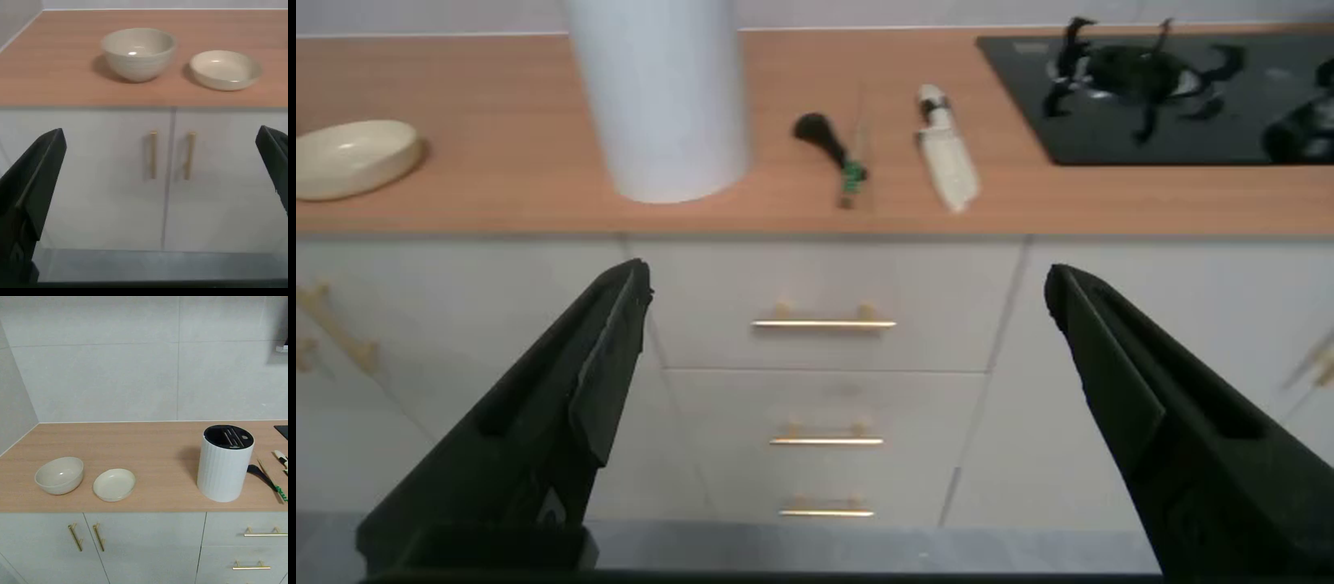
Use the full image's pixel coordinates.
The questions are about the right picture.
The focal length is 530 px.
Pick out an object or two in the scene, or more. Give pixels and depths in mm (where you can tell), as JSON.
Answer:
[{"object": "shallow beige plate", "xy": [353, 158]}, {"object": "black gas hob", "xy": [1172, 82], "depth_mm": 627}, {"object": "white ribbed utensil holder", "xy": [659, 93], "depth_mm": 417}, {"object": "white knife", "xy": [945, 149], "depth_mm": 530}, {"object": "black spoon", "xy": [821, 135], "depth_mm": 545}]

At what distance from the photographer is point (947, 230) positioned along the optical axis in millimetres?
466

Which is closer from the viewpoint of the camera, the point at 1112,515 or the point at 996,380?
the point at 996,380

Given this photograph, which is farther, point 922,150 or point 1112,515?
point 1112,515

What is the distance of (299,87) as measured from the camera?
2.468 ft

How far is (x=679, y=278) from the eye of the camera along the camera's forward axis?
530 mm

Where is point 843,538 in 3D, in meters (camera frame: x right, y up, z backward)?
(0.052, -0.452, -0.975)

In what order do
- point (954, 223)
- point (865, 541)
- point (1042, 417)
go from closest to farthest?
point (954, 223) < point (1042, 417) < point (865, 541)

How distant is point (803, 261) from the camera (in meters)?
0.51

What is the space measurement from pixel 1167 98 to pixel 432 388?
3.279 feet

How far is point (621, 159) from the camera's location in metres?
0.45

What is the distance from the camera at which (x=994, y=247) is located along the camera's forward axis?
0.49 m

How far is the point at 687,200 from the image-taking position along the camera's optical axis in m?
0.48

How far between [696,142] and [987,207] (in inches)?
10.32

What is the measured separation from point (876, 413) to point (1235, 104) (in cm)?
56.1

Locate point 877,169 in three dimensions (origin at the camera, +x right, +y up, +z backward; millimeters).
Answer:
(61, 122, -524)

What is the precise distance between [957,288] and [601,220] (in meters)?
0.34

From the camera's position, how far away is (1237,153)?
533 mm
